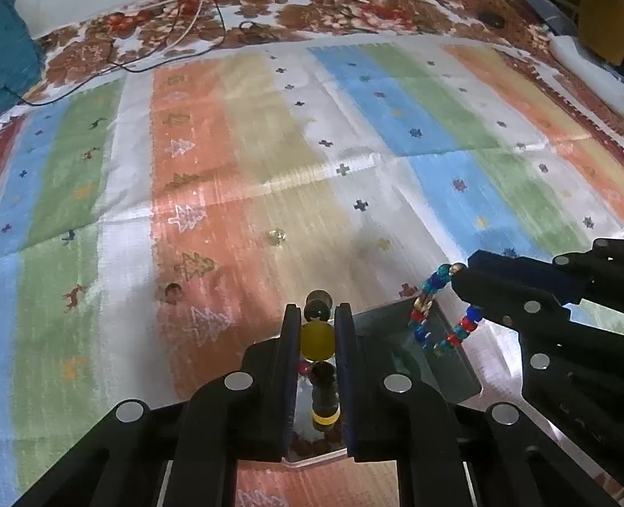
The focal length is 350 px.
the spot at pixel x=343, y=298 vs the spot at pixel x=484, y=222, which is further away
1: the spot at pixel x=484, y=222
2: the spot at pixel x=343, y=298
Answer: 1: the spot at pixel x=484, y=222
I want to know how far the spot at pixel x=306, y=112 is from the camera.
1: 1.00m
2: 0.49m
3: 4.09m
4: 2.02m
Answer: 2: 0.49m
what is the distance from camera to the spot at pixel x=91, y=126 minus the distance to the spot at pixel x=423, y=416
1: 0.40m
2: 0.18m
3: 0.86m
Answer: 1: 0.40m
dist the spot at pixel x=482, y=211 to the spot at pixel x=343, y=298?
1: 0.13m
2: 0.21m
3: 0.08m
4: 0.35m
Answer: 2: 0.21m
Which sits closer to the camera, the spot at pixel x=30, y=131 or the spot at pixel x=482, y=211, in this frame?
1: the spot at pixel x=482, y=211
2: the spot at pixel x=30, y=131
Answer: 1: the spot at pixel x=482, y=211
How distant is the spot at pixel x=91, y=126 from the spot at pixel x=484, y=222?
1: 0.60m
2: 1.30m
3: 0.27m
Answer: 1: 0.60m
